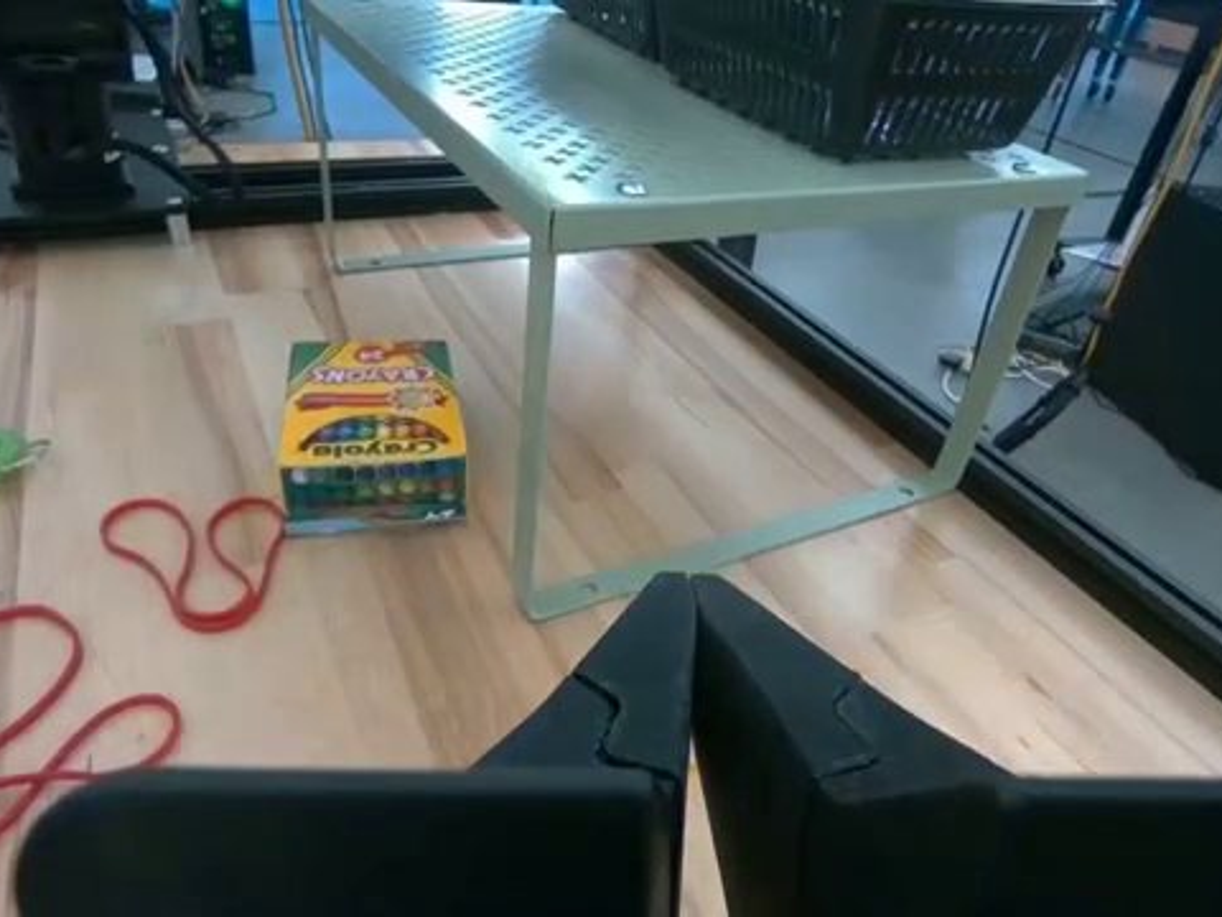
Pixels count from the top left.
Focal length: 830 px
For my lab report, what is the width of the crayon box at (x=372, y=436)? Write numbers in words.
Seven centimetres.
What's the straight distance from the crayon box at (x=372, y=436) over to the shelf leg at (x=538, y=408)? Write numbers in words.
Eleven centimetres.
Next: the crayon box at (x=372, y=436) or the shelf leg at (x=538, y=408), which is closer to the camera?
The shelf leg.
